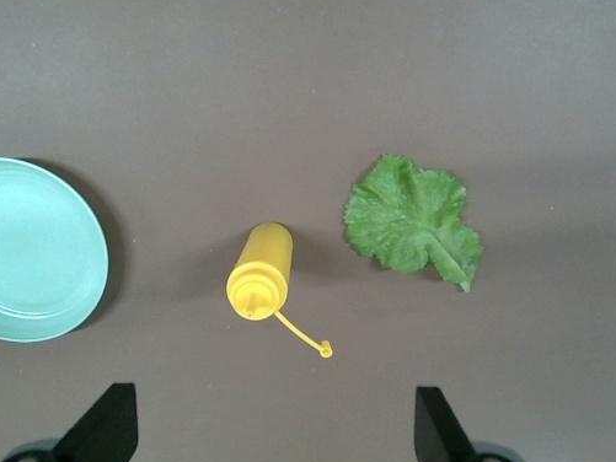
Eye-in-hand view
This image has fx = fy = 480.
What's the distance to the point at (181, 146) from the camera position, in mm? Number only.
477
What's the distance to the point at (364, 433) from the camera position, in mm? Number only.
568
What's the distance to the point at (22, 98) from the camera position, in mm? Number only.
465
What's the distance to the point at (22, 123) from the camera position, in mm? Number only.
471
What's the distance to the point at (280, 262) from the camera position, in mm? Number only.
403
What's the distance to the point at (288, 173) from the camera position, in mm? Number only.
484
